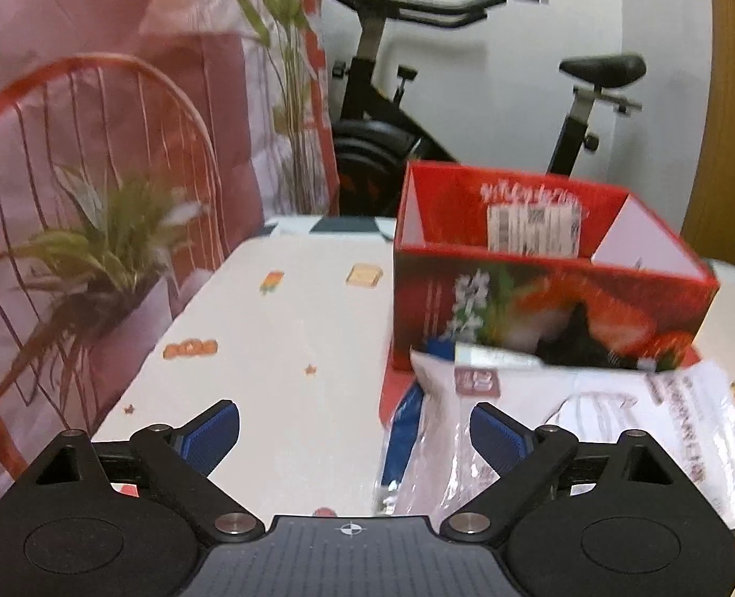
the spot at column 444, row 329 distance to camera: 0.317m
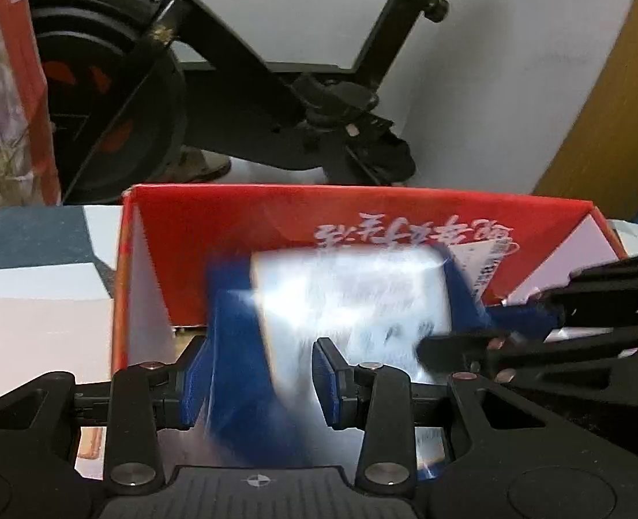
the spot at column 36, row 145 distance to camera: 0.510m
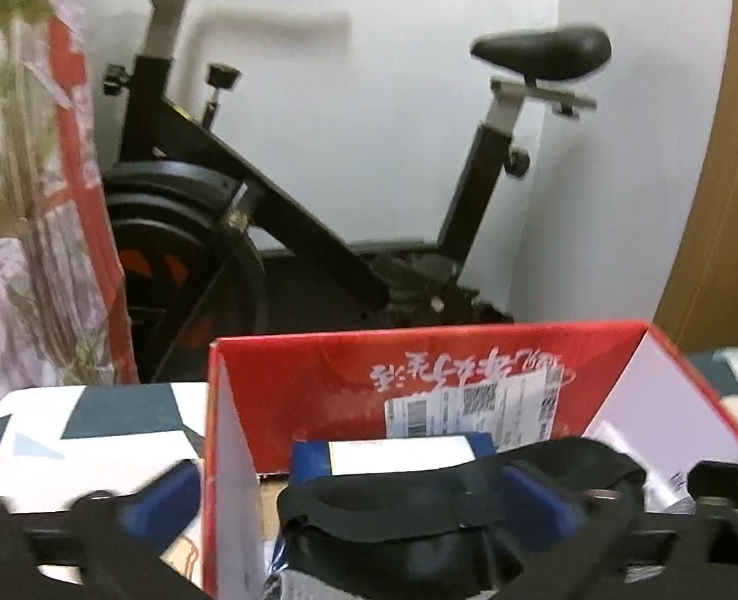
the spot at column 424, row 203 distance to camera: 1.144m
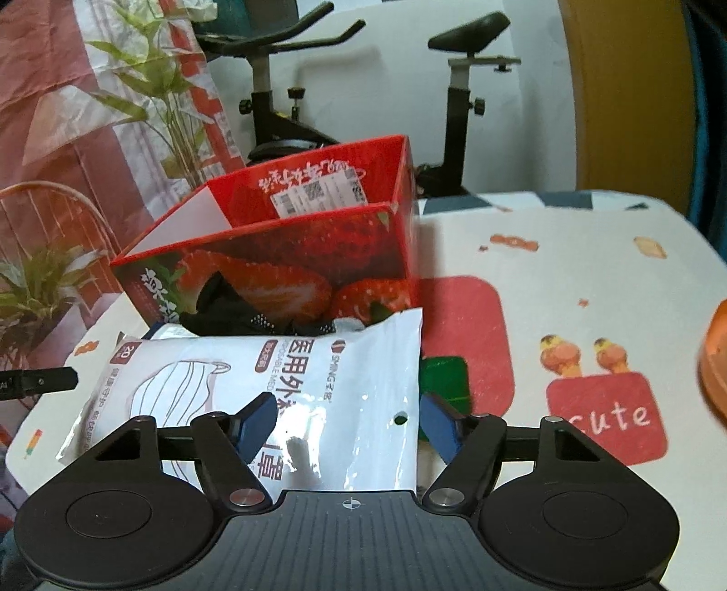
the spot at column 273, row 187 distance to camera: 0.432m
